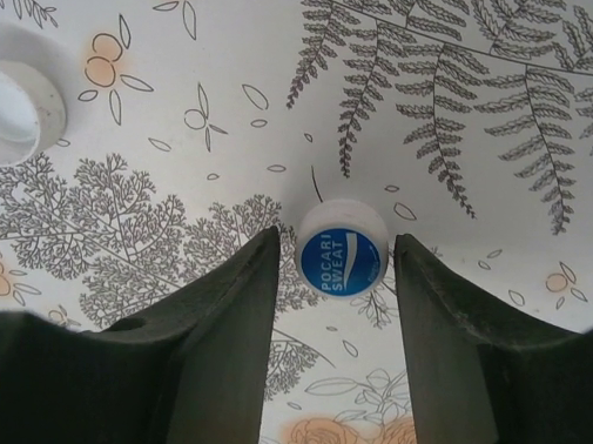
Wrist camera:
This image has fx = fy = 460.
Viewing this photo the right way up, on which side of the small white cap near (14, 108) does the bottle cap near (343, 236) appear: left or right?
A. left B. right
B
Turn the image a quarter turn anticlockwise: which of the bottle cap near (343, 236) or the small white cap near (14, 108) is then nearer the left-hand edge?
A. the bottle cap B. the small white cap
B
Which should a helper touch first if told to work through the objects from right to left in this photo, the small white cap near (14, 108) or the bottle cap near (343, 236)?
A. the small white cap B. the bottle cap
B
If a level laser beam moves downward across the image from its top, which of the bottle cap near (343, 236) or the small white cap near (14, 108) does it cross first?
A. the small white cap B. the bottle cap
A
